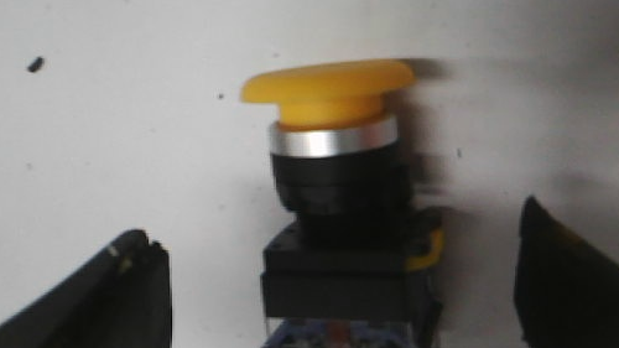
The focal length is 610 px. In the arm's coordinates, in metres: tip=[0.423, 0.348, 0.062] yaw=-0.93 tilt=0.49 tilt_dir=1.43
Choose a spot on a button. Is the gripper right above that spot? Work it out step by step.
Button: pixel (344, 229)
Spot straight below the gripper: (362, 254)
Gap right in the picture: about -0.004 m
Gap up in the picture: about 0.004 m
Picture right, in the arm's axes = (cos(yaw), sin(yaw)) = (cos(-0.93), sin(-0.93)) = (0.598, -0.802)
Picture up, in the arm's axes = (-sin(yaw), cos(yaw)) = (0.802, 0.598)
Move = gap right * picture right + gap up * picture up = -0.004 * (0.598, -0.802) + 0.004 * (0.802, 0.598) = (0.001, 0.006) m
Goal = tip + move = (0.423, 0.348) + (0.001, 0.006) = (0.424, 0.354) m
Length of the move = sqrt(0.001^2 + 0.006^2) = 0.006 m
Lined up (within 0.02 m)? 0.006 < 0.02, so yes
